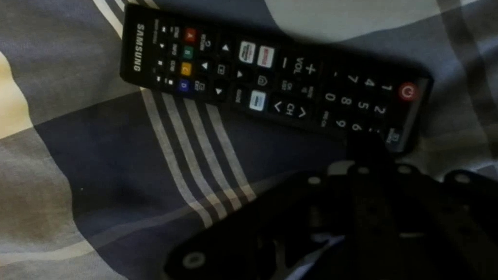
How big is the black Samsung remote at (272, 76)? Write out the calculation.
True size ≈ 16.1 cm
Edges: (123, 38), (418, 114)
Apparent size = √((418 − 123)² + (114 − 38)²) = 305 px
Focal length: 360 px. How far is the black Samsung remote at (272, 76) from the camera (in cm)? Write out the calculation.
Distance = focal length × true size ÷ apparent size = 360 × 16.1 ÷ 305 = 19.0 cm
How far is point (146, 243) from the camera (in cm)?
21.4
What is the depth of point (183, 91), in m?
0.194
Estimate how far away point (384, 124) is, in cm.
18.0
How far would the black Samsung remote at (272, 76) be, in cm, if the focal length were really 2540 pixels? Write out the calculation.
Distance = focal length × true size ÷ apparent size = 2540 × 16.1 ÷ 305 = 134.1 cm
